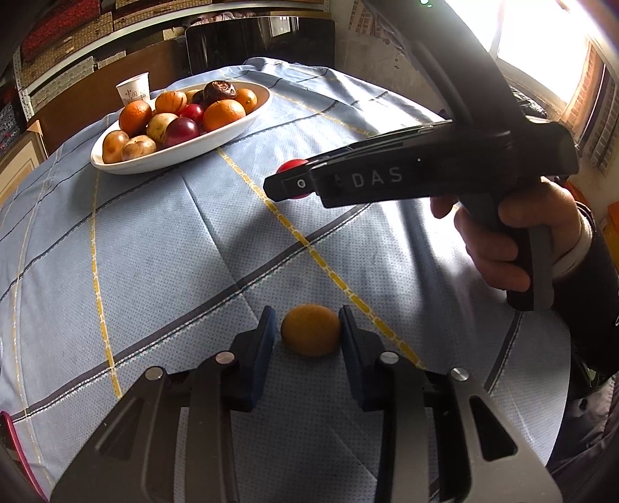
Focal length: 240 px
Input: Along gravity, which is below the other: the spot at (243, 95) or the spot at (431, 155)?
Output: the spot at (243, 95)
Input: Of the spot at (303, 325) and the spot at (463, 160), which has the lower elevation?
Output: the spot at (303, 325)
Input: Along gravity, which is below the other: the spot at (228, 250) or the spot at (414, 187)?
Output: the spot at (228, 250)
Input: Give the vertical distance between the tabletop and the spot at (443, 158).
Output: 99 mm
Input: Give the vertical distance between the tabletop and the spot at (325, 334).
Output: 21 mm
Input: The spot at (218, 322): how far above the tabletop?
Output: 0 mm
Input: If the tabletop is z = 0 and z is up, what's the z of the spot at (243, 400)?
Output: 53 mm
